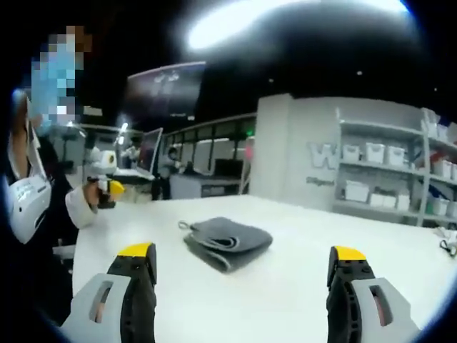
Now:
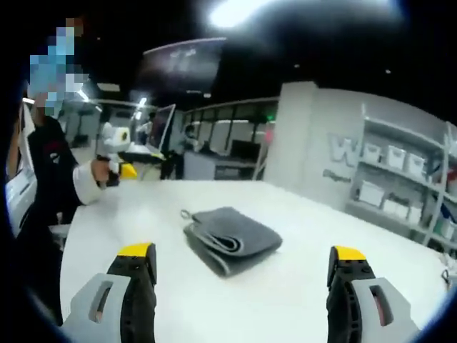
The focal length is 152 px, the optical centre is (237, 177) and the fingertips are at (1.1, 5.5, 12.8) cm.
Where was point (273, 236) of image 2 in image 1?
[264, 235]
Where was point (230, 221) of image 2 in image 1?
[224, 226]
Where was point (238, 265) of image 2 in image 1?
[236, 260]
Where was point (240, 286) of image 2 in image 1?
[239, 281]
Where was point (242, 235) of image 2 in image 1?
[237, 235]
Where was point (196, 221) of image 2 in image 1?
[194, 229]
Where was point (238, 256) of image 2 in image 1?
[236, 251]
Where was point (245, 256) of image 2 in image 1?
[242, 251]
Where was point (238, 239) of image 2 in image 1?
[234, 237]
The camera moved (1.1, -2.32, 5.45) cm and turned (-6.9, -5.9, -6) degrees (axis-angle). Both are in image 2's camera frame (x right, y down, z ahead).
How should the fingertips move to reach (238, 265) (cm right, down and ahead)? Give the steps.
In image 1: (236, 260)
Lens distortion: significant, but it mostly cancels in the depth
With the camera's turn undone = (236, 260) rotated by (6.9, 5.9, 6) degrees = (244, 238)
Disparity in y = 238 - 265 = -27 px
Pixels from centre = 238 - 177 = 61 px
Depth = (focal length · move down - pixels from centre · move ahead) / disparity = (152 · (-2.32) - 61 · 5.45) / (-27) = (-352.64 - 332.45) / (-27) = -685.09 / (-27) = 25.4 cm
Right of the camera ≈ 0.1 cm
Down from the camera ≈ 16.8 cm
Offset = (right, down, depth) - fingertips = (0.1, 16.8, 25.4) - (1.1, 5.5, 12.8) = (-1.0, 11.3, 12.6) cm
Would closing now pinch that exact spot? no
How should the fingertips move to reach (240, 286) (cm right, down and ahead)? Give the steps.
In image 1: (239, 281)
Lens distortion: too large to triangulate
Estimated depth ≈ 21.8 cm
Right of the camera ≈ 0.6 cm
Down from the camera ≈ 19.3 cm
Offset = (right, down, depth) - fingertips = (0.6, 19.3, 21.8) - (1.1, 5.5, 12.8) = (-0.5, 13.8, 9.0) cm
Would closing now pinch that exact spot? no
